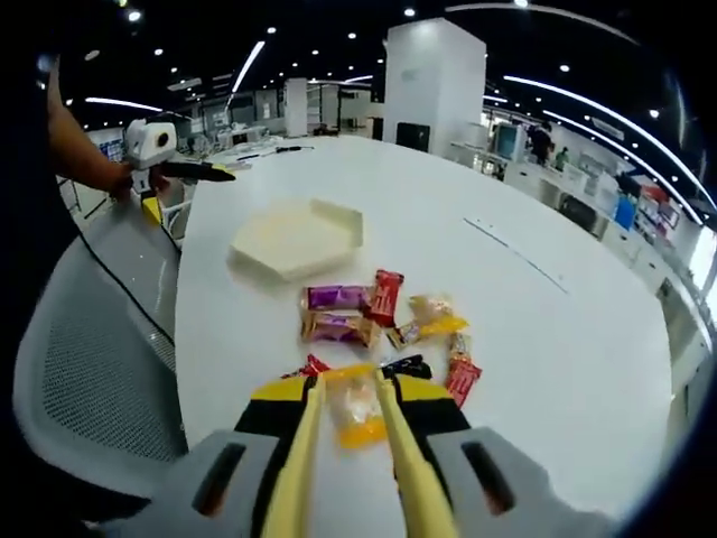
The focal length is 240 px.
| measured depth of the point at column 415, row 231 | 42 centimetres |
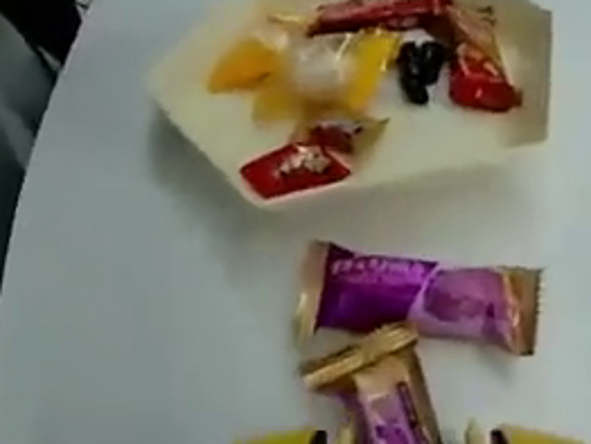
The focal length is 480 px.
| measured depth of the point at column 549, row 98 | 17 centimetres |
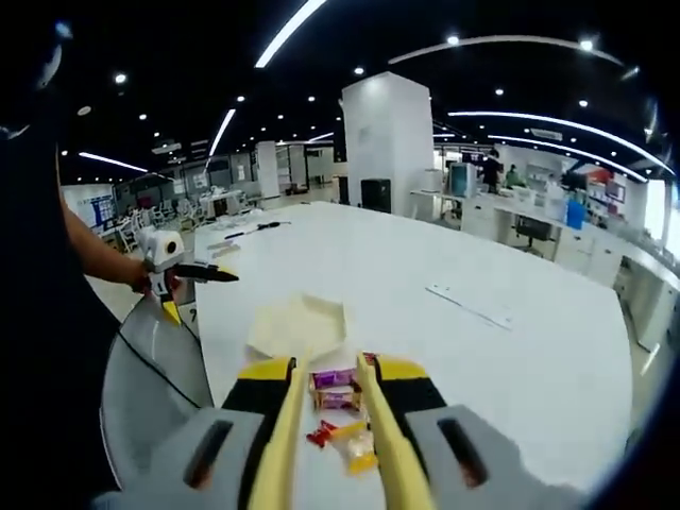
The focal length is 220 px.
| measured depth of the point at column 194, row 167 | 542 centimetres |
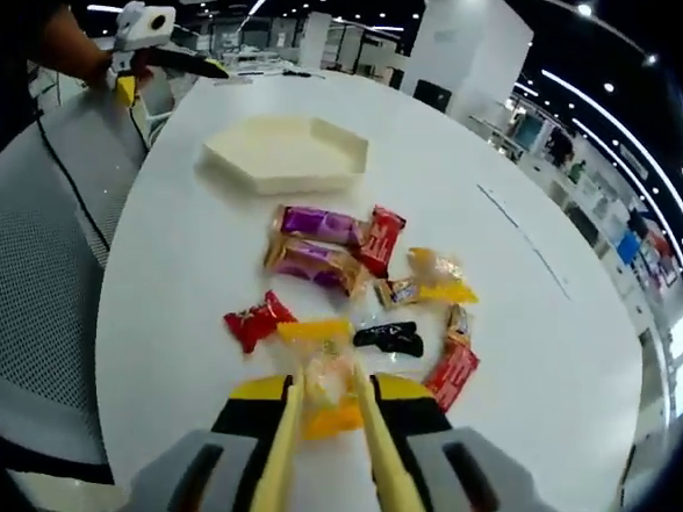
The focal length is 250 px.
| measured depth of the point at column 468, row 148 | 65 centimetres |
